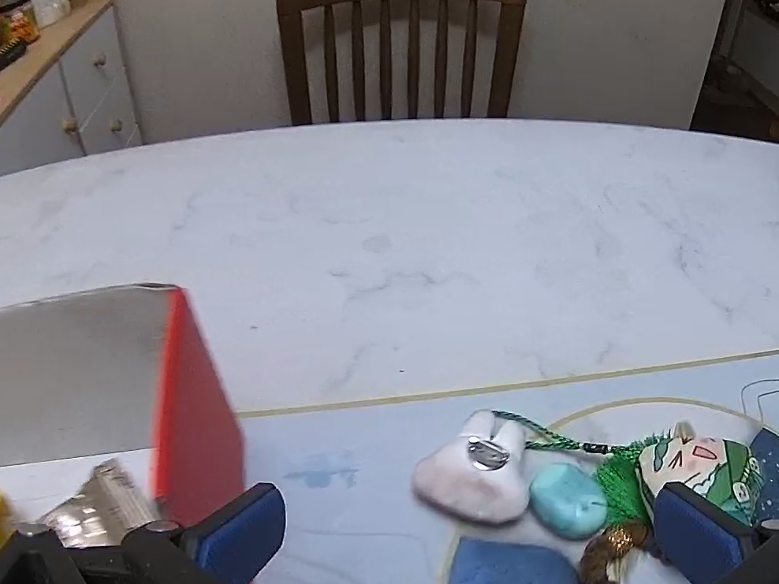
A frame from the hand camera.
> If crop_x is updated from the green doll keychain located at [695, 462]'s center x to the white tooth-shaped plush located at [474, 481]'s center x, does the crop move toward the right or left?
left
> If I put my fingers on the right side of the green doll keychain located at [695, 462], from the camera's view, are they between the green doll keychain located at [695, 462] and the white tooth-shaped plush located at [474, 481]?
no
